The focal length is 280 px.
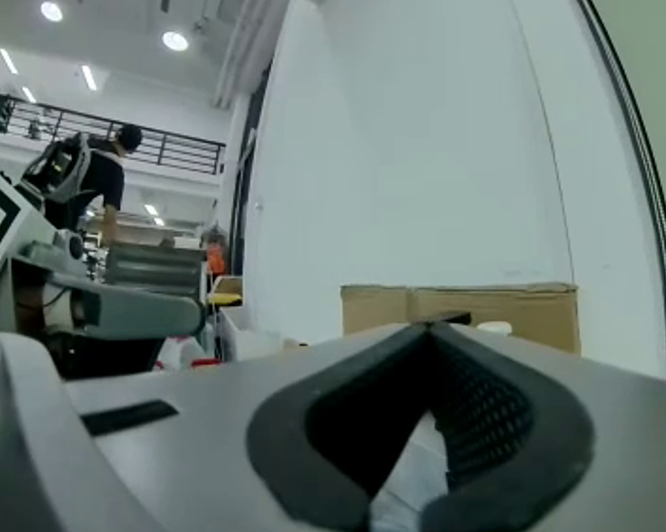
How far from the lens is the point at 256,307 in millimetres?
1928

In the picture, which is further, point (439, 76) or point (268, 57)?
point (268, 57)

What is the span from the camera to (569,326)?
269mm

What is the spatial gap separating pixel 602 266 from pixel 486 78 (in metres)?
0.40

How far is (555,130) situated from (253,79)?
20.188 ft

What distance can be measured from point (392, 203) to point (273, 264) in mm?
1030

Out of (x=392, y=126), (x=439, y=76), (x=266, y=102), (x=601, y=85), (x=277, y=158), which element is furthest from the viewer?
(x=266, y=102)

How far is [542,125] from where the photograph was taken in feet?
0.99

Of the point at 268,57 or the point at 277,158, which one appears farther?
the point at 268,57

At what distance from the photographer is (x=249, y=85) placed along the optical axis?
17.247 ft

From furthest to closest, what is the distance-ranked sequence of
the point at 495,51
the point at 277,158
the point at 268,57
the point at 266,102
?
the point at 268,57 > the point at 266,102 > the point at 277,158 > the point at 495,51

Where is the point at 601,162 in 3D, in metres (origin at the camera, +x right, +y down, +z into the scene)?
(0.309, -0.108, 0.218)

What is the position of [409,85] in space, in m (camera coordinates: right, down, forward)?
(0.167, -0.448, 0.601)

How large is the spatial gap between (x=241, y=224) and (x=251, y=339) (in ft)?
11.38

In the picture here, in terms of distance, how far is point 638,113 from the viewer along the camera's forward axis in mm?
263

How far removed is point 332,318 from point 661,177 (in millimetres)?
929

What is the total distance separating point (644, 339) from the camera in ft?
0.64

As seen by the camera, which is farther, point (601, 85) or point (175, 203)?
point (175, 203)

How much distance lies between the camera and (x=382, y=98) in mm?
708

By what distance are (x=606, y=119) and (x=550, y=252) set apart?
0.649ft

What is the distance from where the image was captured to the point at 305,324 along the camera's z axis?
1.15 meters

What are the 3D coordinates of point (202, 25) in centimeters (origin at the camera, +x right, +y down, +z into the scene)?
(-272.3, -397.5, 410.3)

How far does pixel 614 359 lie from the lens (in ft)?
0.74
